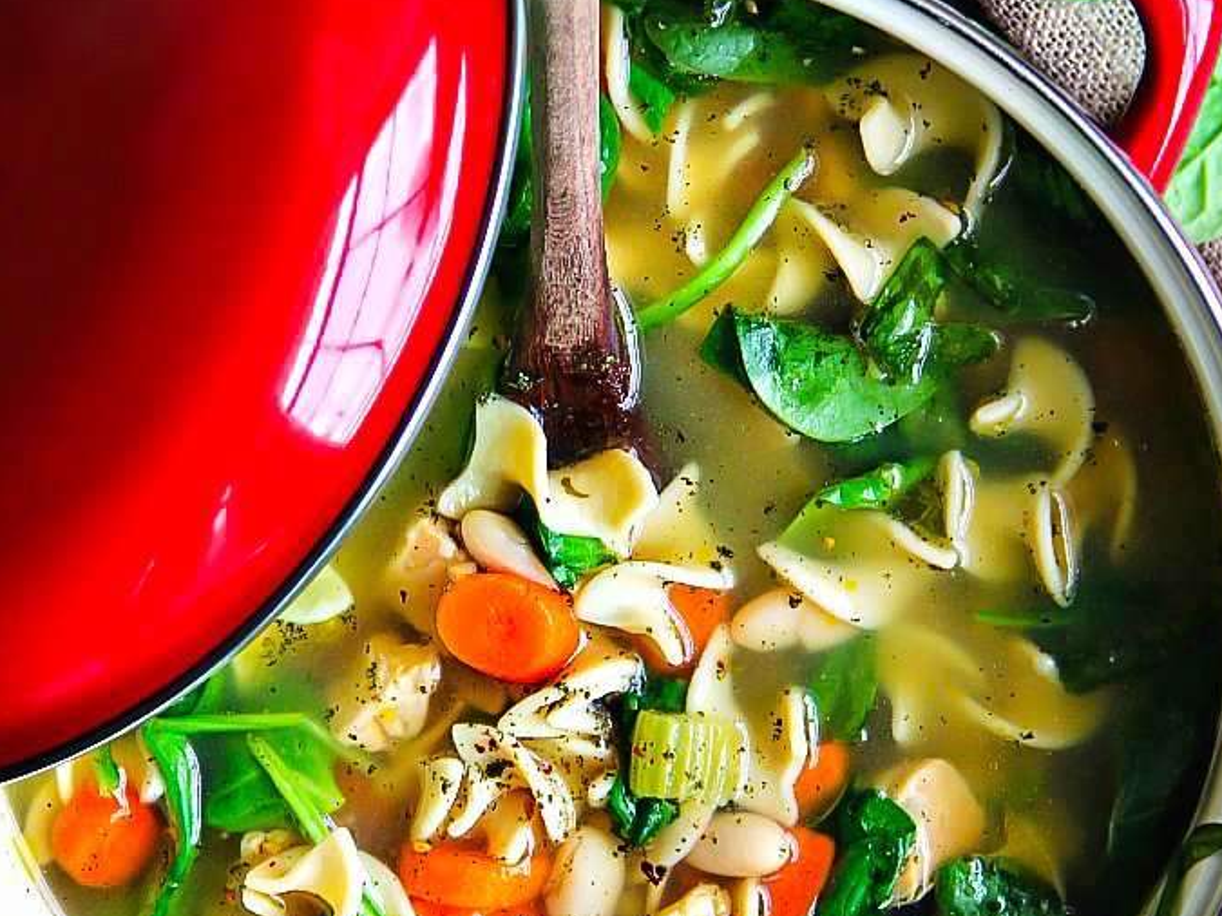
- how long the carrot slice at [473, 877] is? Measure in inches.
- Best guess, 1.0 inches.
